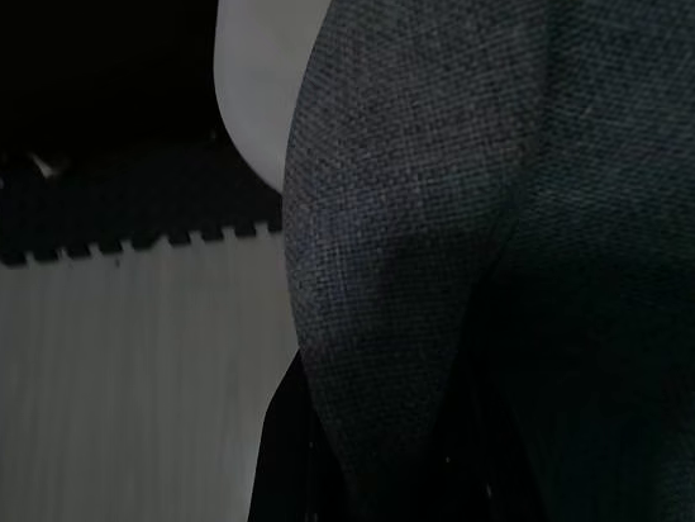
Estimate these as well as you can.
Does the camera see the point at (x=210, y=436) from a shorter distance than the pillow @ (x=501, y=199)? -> no
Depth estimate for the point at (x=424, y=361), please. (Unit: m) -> about 0.06 m
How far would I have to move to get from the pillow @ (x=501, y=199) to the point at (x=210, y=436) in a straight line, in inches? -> about 30 in
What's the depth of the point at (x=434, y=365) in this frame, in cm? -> about 6 cm
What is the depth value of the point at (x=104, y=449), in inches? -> about 29 in
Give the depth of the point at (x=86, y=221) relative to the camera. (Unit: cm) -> about 84 cm
